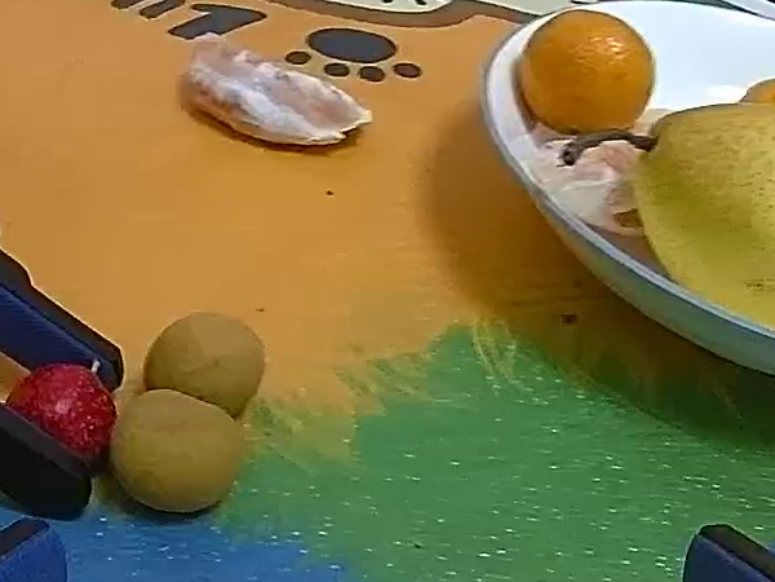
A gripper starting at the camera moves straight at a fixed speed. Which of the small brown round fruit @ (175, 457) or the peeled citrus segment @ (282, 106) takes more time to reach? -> the peeled citrus segment
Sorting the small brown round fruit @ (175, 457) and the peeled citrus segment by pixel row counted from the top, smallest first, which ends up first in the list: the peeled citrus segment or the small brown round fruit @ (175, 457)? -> the peeled citrus segment
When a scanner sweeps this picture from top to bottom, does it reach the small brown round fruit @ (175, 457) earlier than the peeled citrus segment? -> no
